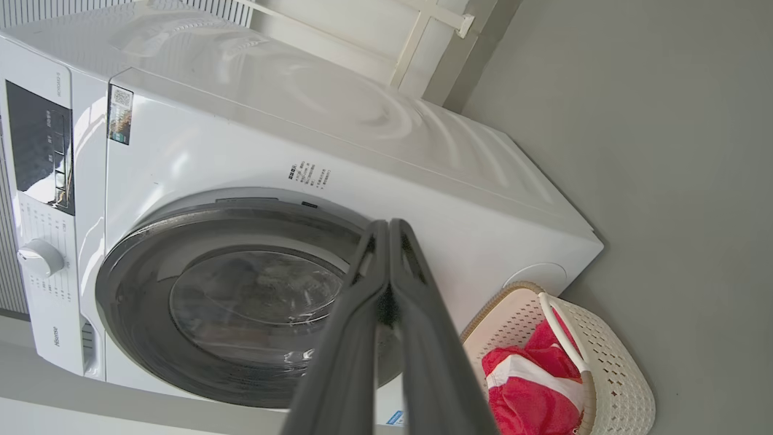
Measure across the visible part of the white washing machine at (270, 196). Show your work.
Actual size: about 89.2 cm
Edges: (16, 230), (530, 162)
Apparent size = sqrt((530 - 16)^2 + (230 - 162)^2) = 518 px
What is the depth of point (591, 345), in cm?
46.5
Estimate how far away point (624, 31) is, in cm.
69.6
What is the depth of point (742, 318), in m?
0.39
